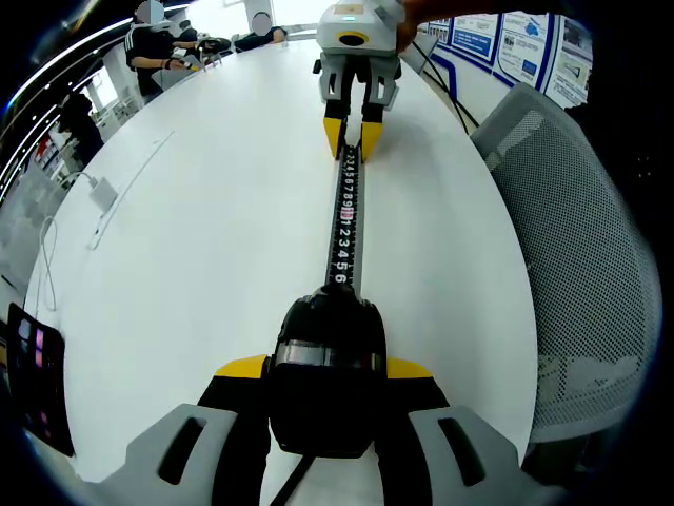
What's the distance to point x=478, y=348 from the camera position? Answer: 151 mm
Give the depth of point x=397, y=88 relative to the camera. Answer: 182 mm
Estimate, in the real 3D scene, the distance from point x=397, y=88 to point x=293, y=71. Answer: 490 mm
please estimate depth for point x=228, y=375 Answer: 83 mm
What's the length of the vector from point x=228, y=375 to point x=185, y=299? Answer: 118 mm
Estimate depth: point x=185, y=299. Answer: 166 mm
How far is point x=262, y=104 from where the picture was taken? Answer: 345 mm
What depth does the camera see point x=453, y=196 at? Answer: 222 mm
